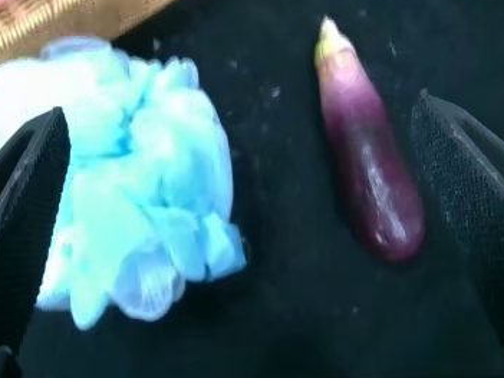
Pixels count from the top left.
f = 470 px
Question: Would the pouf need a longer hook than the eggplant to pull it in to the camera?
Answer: no

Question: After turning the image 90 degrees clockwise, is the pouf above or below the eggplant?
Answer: above

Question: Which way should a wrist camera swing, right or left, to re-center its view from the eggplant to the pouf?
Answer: left

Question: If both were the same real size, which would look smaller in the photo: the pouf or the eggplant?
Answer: the eggplant

